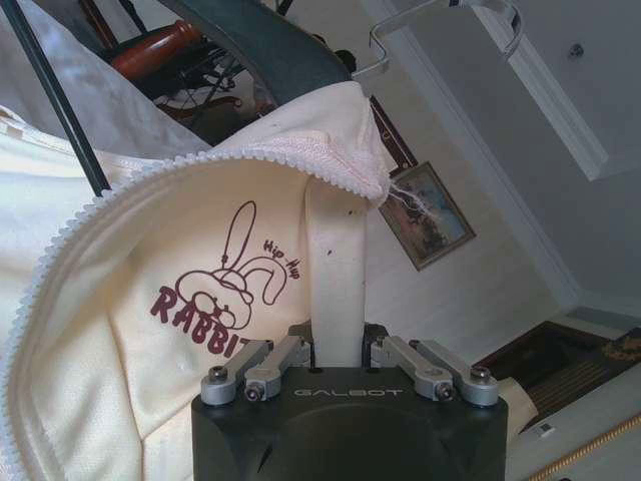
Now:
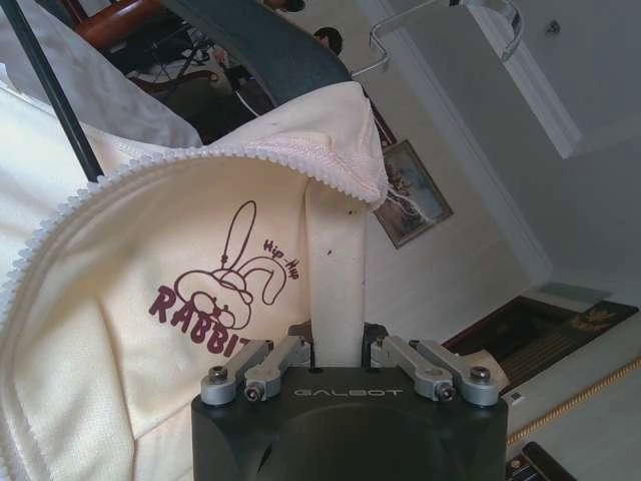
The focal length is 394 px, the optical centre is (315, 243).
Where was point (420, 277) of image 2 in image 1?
[442, 299]
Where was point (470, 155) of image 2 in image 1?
[492, 177]
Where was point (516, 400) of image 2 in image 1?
[546, 431]
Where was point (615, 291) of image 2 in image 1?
out of view
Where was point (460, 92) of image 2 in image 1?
[481, 114]
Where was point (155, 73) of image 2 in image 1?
[182, 100]
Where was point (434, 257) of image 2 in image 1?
[456, 279]
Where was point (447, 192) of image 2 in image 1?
[469, 214]
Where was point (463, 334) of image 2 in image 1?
[488, 359]
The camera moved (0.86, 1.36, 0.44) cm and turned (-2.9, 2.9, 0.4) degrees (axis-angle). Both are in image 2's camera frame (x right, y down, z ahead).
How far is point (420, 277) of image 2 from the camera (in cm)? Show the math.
Match in image 1: (442, 299)
Lens distortion: small
With the camera's turn undone = (442, 299) rotated by (2.9, -2.9, -0.4) degrees = (420, 277)
Disparity in x = 420 - 420 = 0 px, too small to triangulate
Depth ≈ 359.1 cm
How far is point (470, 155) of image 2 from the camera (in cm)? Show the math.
Match in image 1: (492, 177)
Lens distortion: small
With the camera's turn undone = (492, 177) rotated by (2.9, -2.9, -0.4) degrees = (470, 157)
Disparity in y = 157 - 155 = 2 px, too small to triangulate
Depth ≈ 357.6 cm
